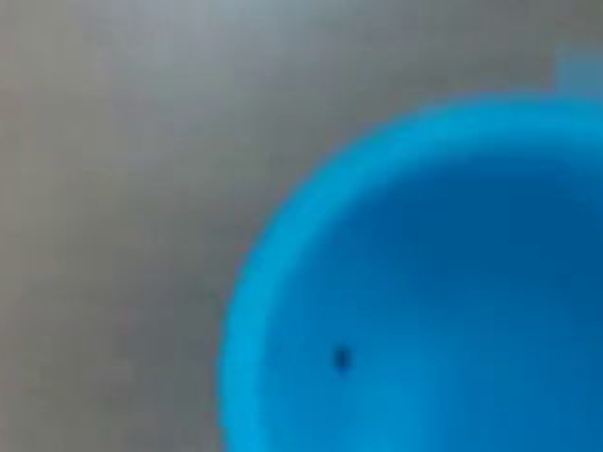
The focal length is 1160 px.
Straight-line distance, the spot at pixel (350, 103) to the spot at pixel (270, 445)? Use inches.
About 3.7in.
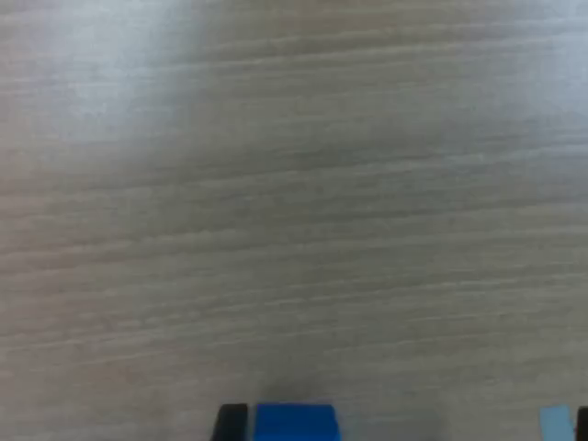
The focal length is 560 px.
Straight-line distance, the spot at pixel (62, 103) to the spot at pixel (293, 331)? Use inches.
About 4.1in.
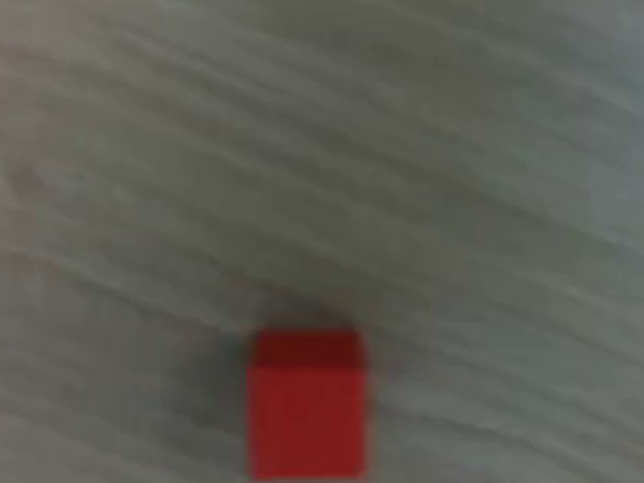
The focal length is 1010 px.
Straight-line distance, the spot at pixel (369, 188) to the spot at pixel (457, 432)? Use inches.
About 2.5in.
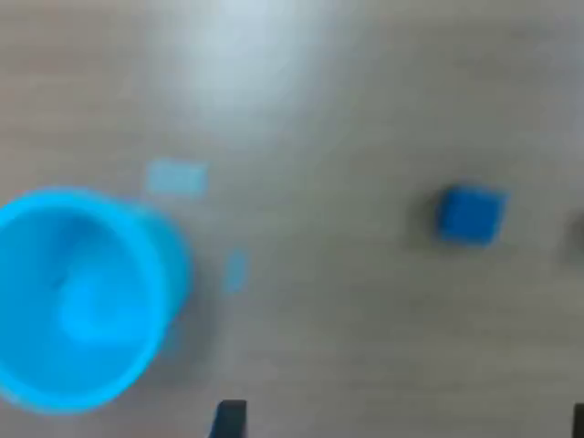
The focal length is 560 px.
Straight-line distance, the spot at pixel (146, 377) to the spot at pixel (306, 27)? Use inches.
About 8.8in.
